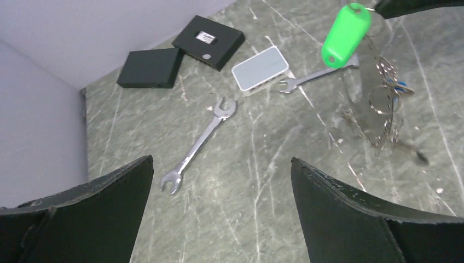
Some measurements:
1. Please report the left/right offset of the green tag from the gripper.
82 millimetres to the right.
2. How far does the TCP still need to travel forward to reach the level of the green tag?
70 millimetres.
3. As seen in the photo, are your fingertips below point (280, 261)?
No.
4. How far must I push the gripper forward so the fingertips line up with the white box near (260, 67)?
321 millimetres.
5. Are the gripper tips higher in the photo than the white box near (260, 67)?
No.
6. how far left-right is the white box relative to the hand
61 millimetres to the right.
